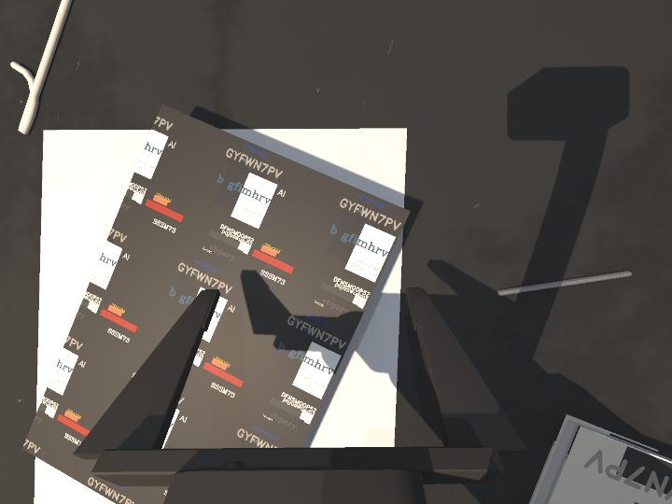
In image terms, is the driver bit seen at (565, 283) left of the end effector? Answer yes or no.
no

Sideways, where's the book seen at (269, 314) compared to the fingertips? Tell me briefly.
Estimate: 2.5 cm left.

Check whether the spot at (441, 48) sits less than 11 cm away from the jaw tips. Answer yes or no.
no

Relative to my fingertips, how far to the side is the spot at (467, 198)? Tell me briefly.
8.5 cm right, roughly.

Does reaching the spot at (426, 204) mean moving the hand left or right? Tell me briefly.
Pretty sure it's right.

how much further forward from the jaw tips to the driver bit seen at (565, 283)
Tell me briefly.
Still 1.7 cm.

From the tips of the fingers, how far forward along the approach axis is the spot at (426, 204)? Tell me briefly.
5.4 cm more.

